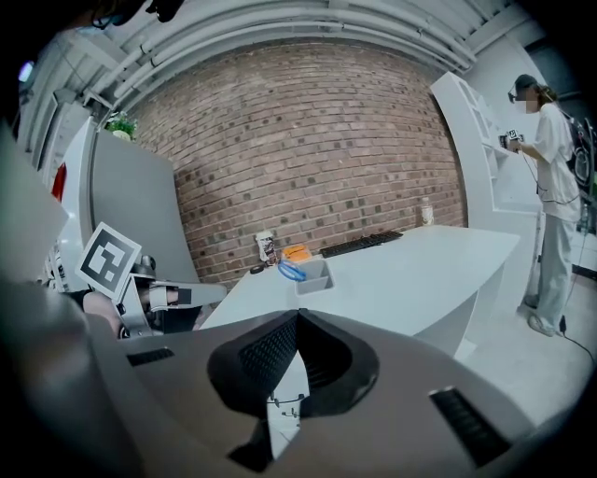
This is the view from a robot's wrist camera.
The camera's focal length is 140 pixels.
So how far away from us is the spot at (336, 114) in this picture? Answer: ~66.7 cm.
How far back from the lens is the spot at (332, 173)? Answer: ~72.4 cm.
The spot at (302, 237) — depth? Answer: ~77.2 cm.
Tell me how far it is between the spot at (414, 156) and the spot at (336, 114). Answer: ~59.6 cm.
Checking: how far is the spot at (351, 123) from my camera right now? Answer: ~67.8 cm.
